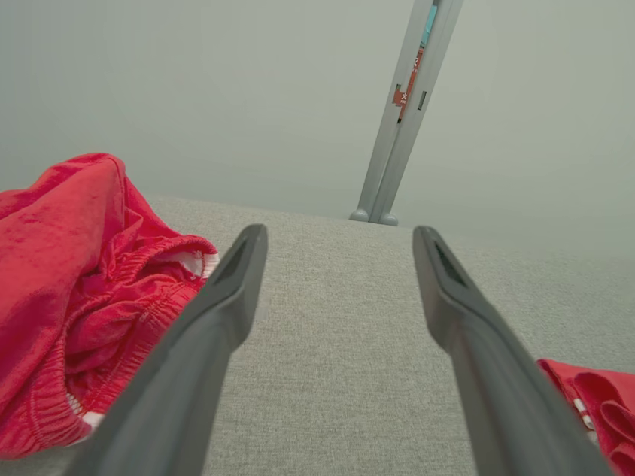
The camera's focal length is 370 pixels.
The picture puts the spot at pixel (409, 197) at a depth of 76.6 cm.
The depth gap between the spot at pixel (246, 469) and the farther spot at pixel (156, 53) is 39.2 cm.
distance from the spot at pixel (101, 71) to the spot at pixel (195, 31) is roughly 17.3 cm
The spot at pixel (195, 31) is at a depth of 57.3 cm.
A string stretched from the spot at pixel (360, 12) to the spot at pixel (409, 197) would measure 36.3 cm.
